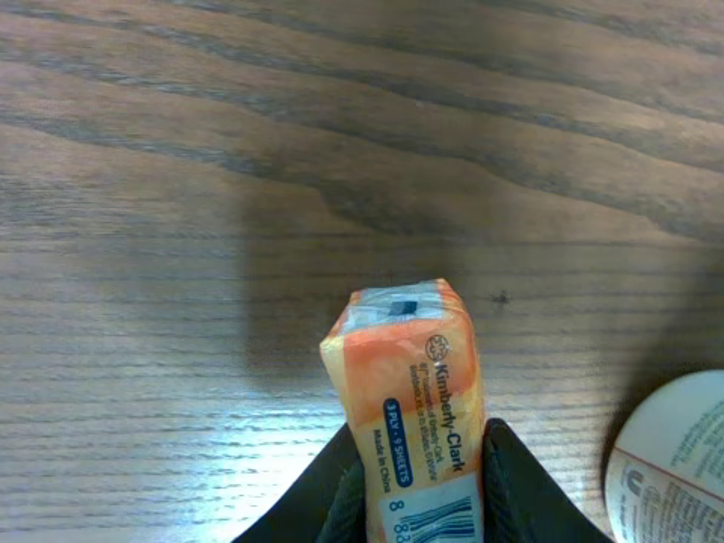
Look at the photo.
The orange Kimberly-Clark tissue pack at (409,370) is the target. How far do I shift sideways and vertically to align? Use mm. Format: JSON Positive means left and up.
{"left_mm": 1, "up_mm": 24}

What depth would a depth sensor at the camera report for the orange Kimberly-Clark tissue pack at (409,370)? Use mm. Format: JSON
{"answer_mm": 78}

